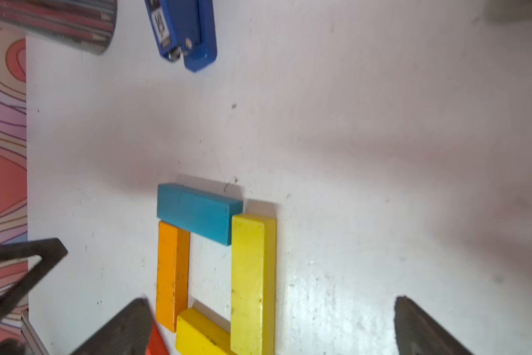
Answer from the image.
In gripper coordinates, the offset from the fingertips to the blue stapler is 74 mm to the left, 100 mm up and 159 mm forward.
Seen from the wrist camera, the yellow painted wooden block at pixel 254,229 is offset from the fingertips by 16 mm to the left.
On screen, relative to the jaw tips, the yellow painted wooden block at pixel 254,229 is higher.
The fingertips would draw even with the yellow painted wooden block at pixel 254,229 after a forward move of 73 mm.
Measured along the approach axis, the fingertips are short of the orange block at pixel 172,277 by 99 mm.
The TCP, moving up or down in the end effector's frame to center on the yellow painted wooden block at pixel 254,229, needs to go 24 mm down.
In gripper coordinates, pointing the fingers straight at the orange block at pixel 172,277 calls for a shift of 93 mm to the left and 95 mm down.
